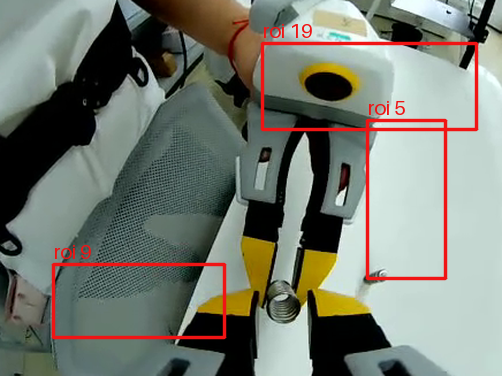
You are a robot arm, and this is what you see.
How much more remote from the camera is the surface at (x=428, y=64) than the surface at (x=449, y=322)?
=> Approximately 23.8 centimeters.
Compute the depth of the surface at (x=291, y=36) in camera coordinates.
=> Approximately 9.0 centimeters.
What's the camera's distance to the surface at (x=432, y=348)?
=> Approximately 21.6 centimeters.
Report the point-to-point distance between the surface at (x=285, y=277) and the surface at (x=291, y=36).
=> Approximately 28.8 centimeters.
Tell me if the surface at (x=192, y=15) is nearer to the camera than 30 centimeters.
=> Yes.
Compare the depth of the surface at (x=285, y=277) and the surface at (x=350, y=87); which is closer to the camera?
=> The surface at (x=350, y=87).
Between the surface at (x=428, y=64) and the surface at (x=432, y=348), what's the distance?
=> Approximately 66.0 centimeters.
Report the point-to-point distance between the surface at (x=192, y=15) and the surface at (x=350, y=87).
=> Approximately 18.9 centimeters.
